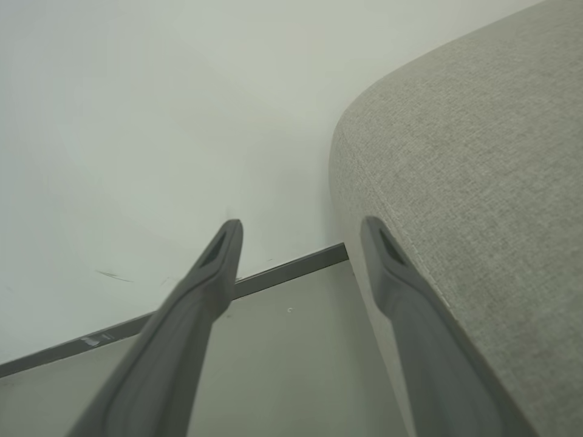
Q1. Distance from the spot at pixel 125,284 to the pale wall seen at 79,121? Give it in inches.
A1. Around 12.5 inches.

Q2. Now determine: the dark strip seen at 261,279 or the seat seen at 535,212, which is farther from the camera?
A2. The dark strip.

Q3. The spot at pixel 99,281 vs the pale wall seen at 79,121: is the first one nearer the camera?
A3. No.

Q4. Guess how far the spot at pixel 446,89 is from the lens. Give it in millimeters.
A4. Around 197 millimeters.

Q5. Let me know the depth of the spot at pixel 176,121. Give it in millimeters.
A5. Around 358 millimeters.

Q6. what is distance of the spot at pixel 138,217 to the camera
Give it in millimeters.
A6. Around 450 millimeters.

